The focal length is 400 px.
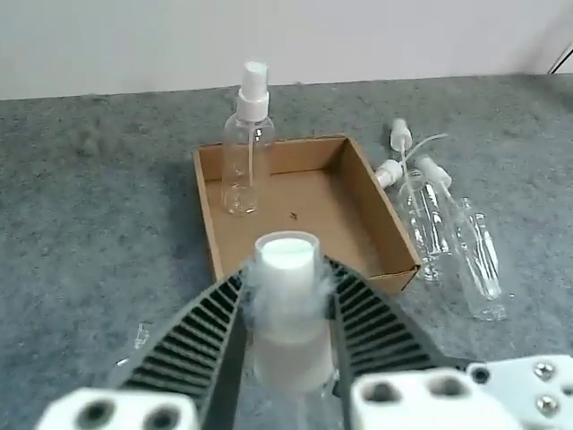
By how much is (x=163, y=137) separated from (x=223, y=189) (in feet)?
0.41

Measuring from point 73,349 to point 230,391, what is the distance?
0.30 m

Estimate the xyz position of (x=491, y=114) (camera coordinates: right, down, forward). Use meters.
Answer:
(0.321, -0.155, 0.632)

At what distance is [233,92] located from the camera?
0.58 metres

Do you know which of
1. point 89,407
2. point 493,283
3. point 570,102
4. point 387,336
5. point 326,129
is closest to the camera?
point 89,407

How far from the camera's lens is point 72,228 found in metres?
0.41

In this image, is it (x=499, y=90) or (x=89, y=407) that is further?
(x=499, y=90)

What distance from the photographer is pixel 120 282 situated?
1.244 ft

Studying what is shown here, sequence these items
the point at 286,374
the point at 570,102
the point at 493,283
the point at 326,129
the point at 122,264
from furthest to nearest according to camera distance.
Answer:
the point at 570,102
the point at 326,129
the point at 493,283
the point at 122,264
the point at 286,374

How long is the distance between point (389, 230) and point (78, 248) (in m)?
0.31

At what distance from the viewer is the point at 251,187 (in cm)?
43.0

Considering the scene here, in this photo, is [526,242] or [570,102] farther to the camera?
[570,102]

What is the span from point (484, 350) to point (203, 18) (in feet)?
1.65

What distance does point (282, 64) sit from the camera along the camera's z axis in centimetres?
60.5

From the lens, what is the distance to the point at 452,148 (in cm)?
57.3

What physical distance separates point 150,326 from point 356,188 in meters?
0.27

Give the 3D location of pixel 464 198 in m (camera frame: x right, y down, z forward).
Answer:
(0.227, -0.020, 0.516)

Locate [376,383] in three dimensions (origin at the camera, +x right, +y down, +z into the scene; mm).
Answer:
(18, 33, 79)

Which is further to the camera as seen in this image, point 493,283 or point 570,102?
point 570,102

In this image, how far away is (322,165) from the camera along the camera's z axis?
510mm

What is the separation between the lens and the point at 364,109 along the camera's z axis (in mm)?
608

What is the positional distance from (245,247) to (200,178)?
8.6 cm

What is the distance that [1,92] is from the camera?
52.7 centimetres
